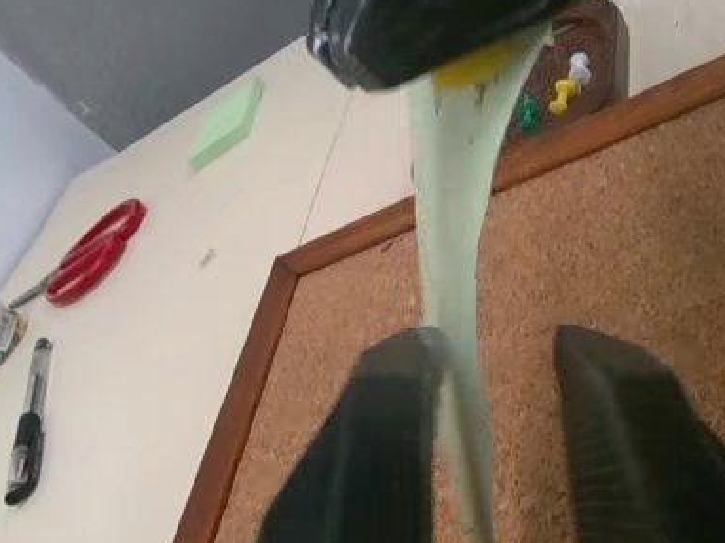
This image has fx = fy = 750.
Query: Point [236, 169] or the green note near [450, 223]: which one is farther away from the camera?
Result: point [236, 169]
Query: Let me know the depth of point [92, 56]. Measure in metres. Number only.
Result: 0.743
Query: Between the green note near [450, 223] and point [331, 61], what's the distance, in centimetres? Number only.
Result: 3.1
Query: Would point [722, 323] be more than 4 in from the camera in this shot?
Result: yes
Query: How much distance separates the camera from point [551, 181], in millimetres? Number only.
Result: 234
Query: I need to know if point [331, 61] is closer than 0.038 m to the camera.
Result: no
